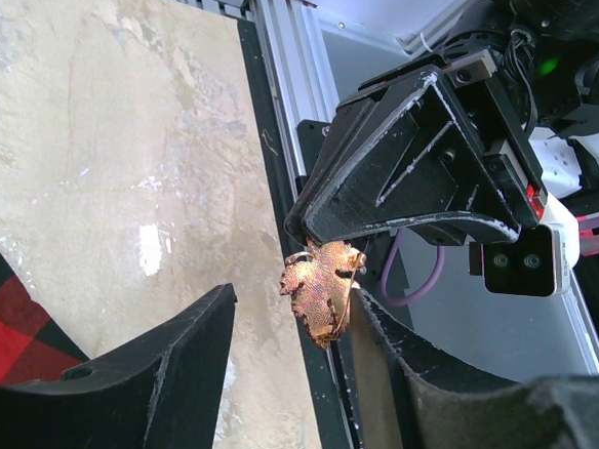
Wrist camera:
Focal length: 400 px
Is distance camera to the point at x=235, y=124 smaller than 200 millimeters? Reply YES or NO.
NO
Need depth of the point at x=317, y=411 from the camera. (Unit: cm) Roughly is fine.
37 centimeters
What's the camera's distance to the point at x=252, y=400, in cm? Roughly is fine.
34 centimeters
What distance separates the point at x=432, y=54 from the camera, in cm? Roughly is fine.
17 centimeters
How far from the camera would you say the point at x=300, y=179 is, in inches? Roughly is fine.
18 inches
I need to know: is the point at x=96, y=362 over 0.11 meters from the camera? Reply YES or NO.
NO
